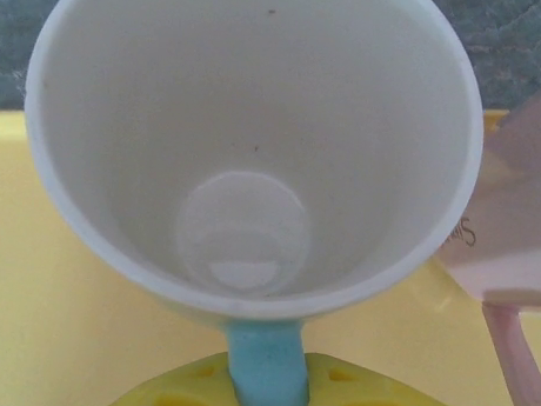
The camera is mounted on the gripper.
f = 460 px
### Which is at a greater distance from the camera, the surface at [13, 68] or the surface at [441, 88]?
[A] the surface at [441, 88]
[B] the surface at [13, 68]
[B]

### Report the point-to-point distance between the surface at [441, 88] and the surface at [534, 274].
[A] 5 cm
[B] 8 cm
[B]

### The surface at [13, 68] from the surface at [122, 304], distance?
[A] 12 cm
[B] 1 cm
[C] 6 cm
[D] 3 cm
[A]

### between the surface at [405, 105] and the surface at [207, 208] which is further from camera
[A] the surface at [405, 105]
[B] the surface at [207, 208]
[B]

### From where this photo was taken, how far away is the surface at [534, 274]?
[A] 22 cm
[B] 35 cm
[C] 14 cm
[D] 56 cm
[C]

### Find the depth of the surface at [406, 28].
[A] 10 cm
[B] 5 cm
[A]

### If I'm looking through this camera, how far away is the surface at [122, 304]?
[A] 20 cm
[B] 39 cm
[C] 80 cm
[A]

